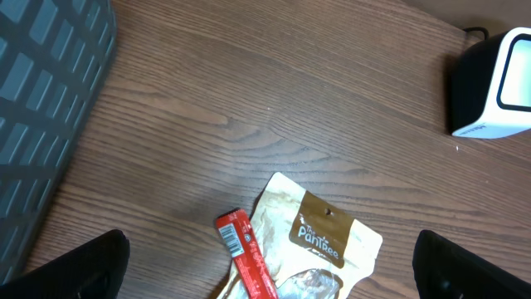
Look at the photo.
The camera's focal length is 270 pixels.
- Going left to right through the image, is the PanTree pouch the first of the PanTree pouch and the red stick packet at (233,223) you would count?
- no
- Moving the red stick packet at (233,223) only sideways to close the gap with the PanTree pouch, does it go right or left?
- right
